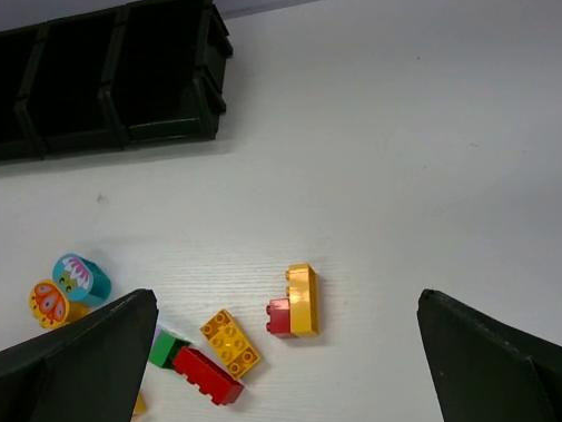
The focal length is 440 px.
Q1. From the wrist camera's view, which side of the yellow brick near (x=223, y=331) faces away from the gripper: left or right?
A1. left

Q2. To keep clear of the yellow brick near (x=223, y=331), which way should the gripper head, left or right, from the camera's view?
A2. right

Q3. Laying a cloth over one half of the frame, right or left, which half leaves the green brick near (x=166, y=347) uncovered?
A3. right

